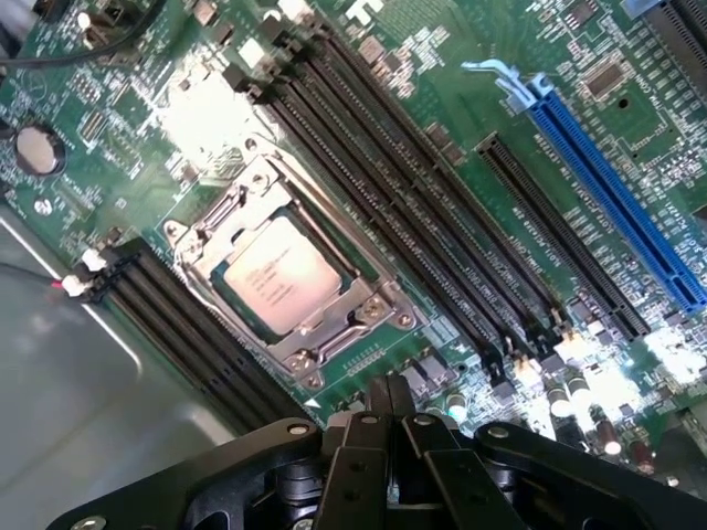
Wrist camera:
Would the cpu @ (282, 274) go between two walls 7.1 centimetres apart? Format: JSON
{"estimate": true}
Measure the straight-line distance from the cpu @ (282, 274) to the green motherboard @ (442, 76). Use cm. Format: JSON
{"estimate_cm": 10}
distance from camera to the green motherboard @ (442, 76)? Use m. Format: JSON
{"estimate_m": 0.15}
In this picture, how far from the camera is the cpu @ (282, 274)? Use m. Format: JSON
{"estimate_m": 0.18}
